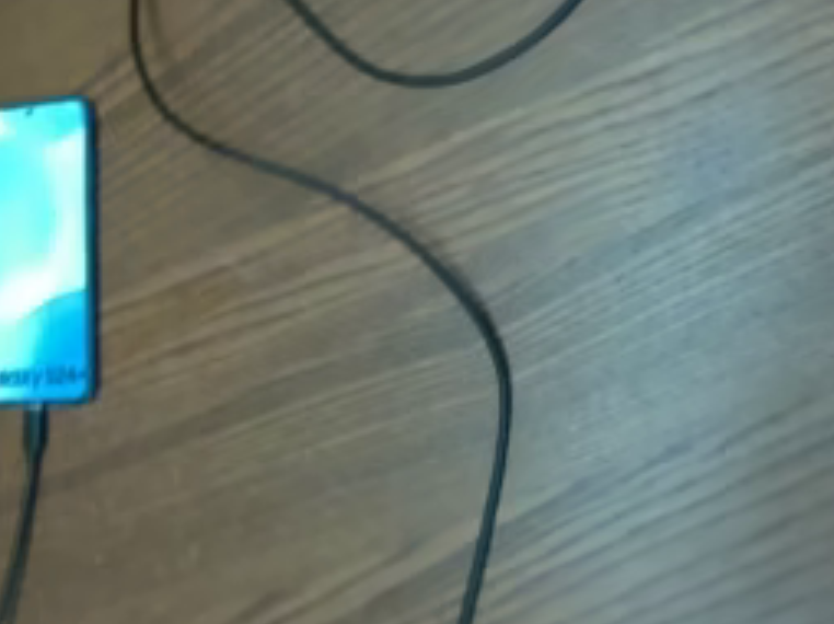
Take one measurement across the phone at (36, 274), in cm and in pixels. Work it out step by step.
Physical size: about 15.7 cm
Opposite edges: (36, 103), (36, 402)
Size in the image = 402 - 103 = 299 px
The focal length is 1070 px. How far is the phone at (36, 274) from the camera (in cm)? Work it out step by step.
Depth = focal length * physical size / size in the image = 1070 * 15.7 / 299 = 56.2 cm
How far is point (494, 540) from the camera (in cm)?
46.6
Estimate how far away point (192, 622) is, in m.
0.511
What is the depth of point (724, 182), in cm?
45.0
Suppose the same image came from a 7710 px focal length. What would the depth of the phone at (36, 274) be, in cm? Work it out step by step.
Depth = focal length * physical size / size in the image = 7710 * 15.7 / 299 = 404.8 cm
